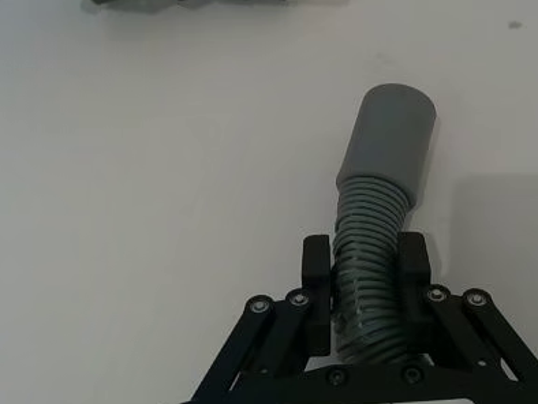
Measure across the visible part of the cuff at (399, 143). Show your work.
Physical size ≈ 2.6 cm
Opposite edges: (353, 131), (428, 152)
Size in the image = √((428 - 353)² + (152 - 131)²) = 78 px
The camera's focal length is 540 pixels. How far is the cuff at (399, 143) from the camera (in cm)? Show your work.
Distance from the camera = focal length × physical size / size in the image = 540 × 2.6 / 78 = 18.0 cm
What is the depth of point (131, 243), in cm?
19.6
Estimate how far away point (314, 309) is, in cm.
15.3
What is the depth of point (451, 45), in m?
0.217
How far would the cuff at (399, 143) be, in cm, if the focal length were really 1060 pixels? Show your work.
Distance from the camera = focal length × physical size / size in the image = 1060 × 2.6 / 78 = 35.3 cm
